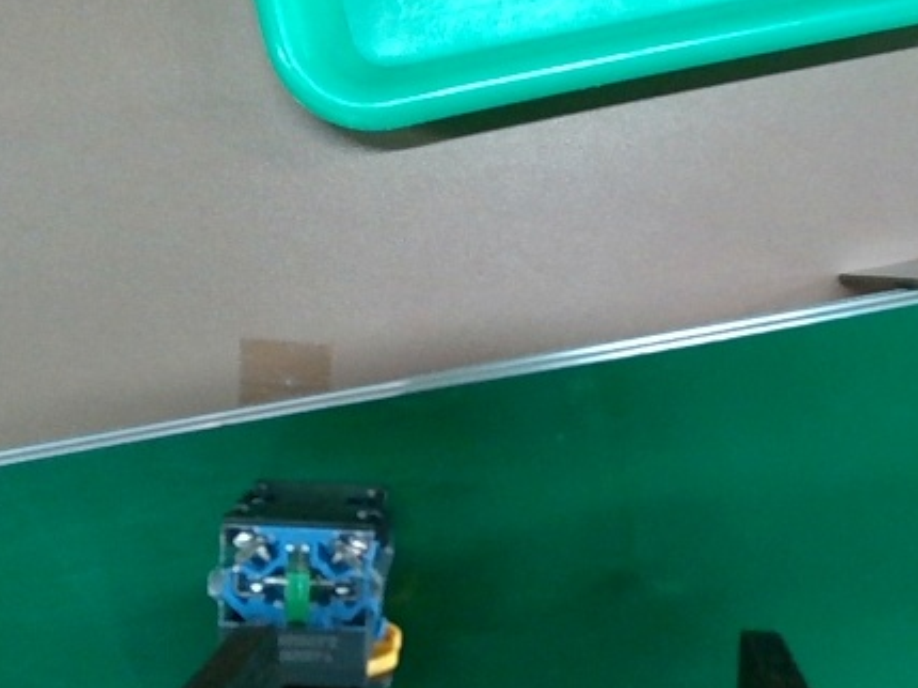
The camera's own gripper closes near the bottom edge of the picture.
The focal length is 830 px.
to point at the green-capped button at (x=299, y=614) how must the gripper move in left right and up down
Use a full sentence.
To face the green-capped button at (x=299, y=614) head-on, the hand should translate 44 millimeters left and 7 millimeters up.
